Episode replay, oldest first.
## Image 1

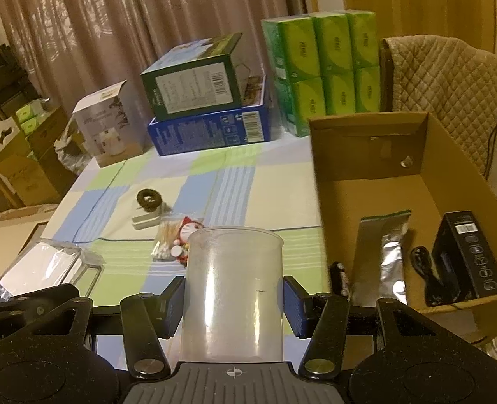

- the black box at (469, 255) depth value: 24.8 centimeters
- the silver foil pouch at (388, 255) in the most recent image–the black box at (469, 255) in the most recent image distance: 9.8 centimeters
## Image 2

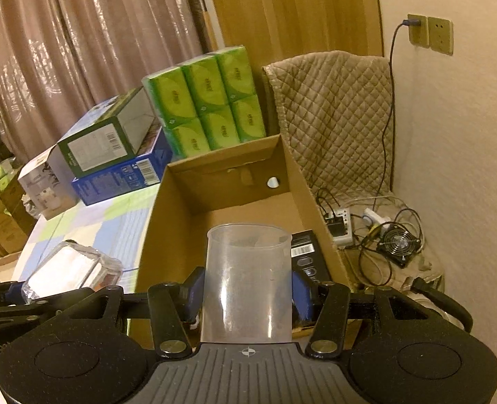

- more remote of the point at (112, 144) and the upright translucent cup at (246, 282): The point at (112, 144)
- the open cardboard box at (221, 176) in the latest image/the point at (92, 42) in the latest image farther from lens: The point at (92, 42) in the latest image
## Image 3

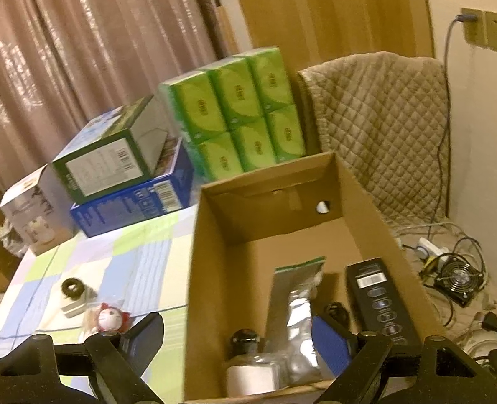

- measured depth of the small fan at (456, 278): 65.0 centimeters
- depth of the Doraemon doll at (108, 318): 41.8 centimeters
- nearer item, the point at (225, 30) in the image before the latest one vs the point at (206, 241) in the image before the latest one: The point at (206, 241) in the image before the latest one
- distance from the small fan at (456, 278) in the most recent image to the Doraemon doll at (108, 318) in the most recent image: 78.1 centimeters
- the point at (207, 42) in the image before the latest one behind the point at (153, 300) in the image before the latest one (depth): 117.1 centimeters
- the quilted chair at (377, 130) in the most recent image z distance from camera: 74.5 centimeters
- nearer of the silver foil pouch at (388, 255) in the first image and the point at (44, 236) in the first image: The silver foil pouch at (388, 255) in the first image
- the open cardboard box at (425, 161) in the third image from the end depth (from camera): 44.0 centimeters
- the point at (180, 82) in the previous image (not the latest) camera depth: 52.2 centimeters
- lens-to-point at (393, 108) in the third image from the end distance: 67.6 centimeters
